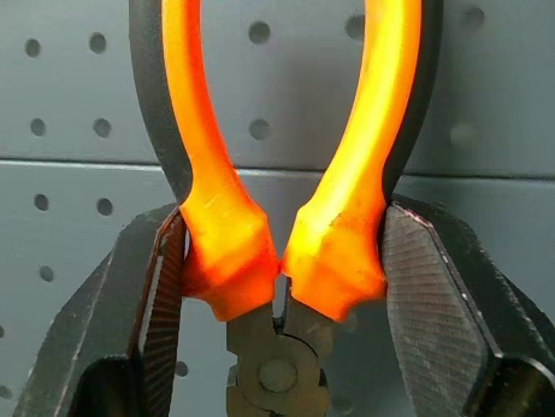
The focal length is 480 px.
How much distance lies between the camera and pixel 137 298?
65 millimetres

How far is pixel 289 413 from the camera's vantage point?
97 millimetres

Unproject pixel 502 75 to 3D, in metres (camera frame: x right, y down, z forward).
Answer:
(0.052, -0.031, 0.114)

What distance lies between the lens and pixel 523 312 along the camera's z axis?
0.066 meters

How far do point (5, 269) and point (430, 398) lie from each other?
147 mm

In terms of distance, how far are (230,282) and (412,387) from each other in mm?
35

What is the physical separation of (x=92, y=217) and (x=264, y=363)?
8.4 centimetres

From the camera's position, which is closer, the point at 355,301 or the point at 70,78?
the point at 355,301

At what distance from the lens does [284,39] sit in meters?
0.124

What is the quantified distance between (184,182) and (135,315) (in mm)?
26

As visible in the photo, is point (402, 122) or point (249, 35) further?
point (249, 35)

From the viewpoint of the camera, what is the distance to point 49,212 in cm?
15.2

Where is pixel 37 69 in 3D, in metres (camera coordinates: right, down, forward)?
(-0.076, -0.044, 0.143)

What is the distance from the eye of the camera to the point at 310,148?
0.417 ft

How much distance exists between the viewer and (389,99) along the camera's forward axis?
3.12 inches

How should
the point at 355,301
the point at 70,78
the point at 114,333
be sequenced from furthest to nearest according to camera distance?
the point at 70,78
the point at 355,301
the point at 114,333

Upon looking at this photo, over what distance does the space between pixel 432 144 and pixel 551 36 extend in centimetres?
3.4

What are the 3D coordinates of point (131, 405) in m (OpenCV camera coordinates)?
(-0.019, 0.026, 0.063)

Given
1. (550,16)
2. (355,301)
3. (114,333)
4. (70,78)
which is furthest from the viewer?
(70,78)

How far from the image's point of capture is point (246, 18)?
126mm

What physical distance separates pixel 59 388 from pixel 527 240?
108 millimetres

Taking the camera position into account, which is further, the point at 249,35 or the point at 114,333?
the point at 249,35

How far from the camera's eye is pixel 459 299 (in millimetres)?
68
